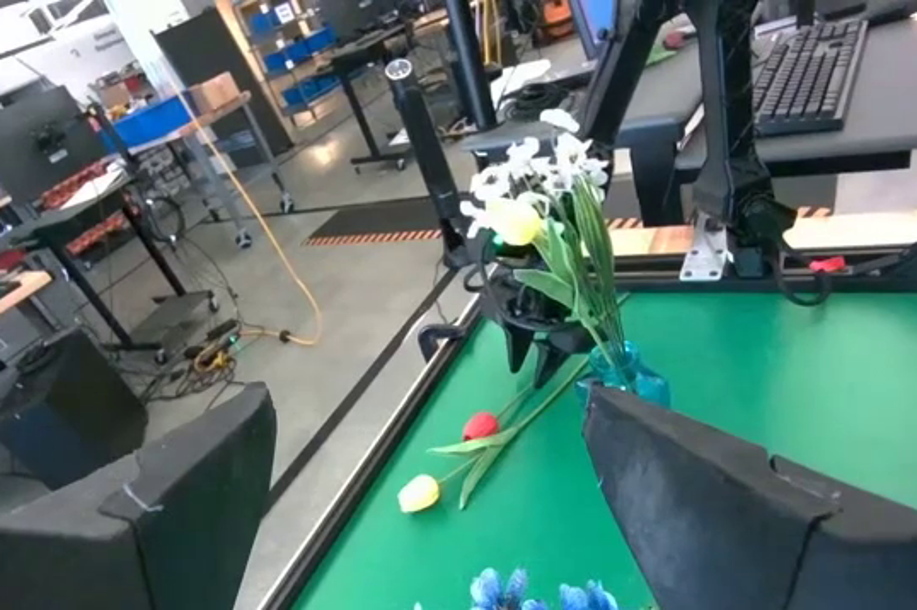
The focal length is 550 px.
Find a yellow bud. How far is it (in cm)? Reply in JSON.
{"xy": [420, 493], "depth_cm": 61.1}
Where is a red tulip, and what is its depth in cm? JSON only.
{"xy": [479, 426], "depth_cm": 66.3}
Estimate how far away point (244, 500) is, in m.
0.089
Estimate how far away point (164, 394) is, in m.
2.921
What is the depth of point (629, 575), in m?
0.481
